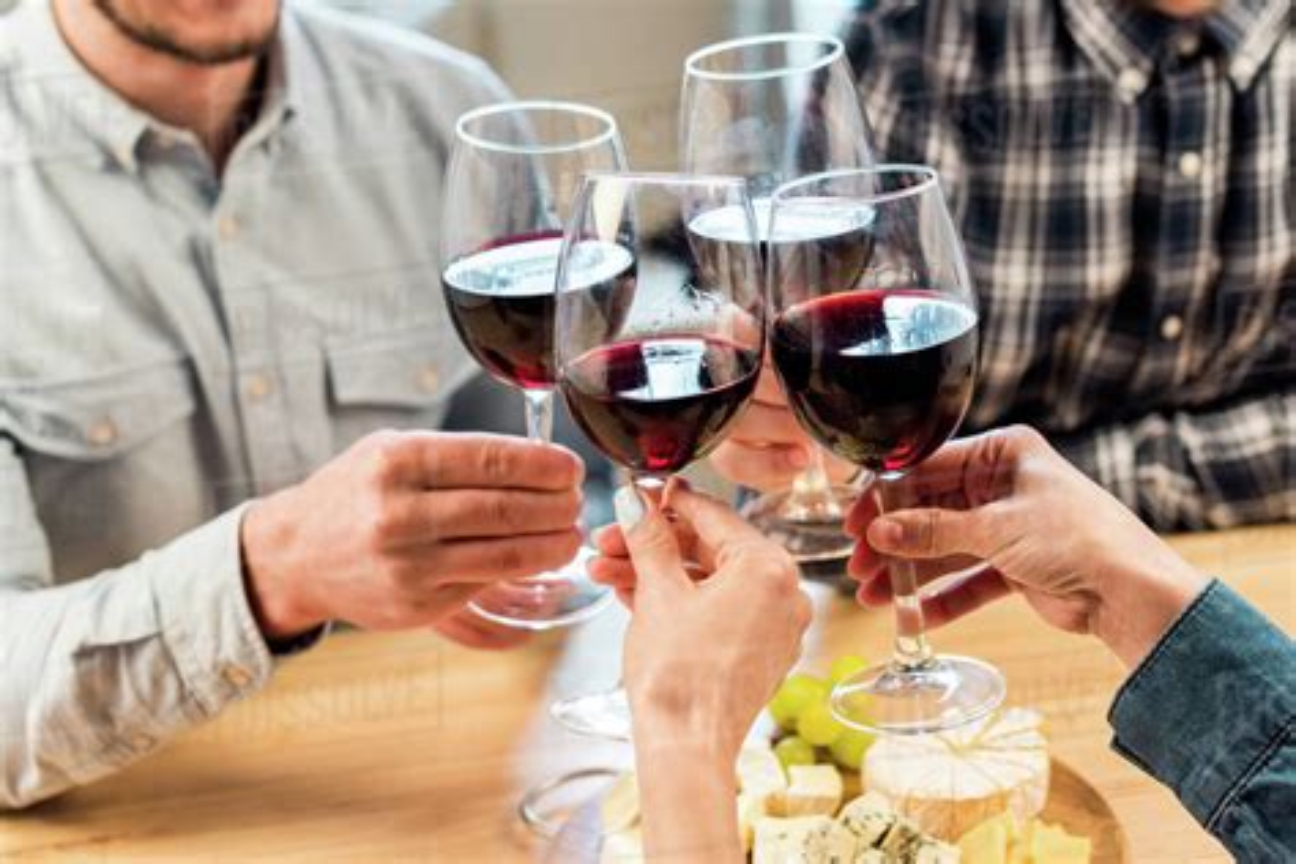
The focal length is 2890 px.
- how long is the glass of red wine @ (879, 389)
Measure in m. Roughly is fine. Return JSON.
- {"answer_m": 0.2}
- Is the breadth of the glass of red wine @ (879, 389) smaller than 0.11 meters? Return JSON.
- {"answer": true}
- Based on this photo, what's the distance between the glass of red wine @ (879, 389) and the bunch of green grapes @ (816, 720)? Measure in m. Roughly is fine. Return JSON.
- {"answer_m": 0.2}
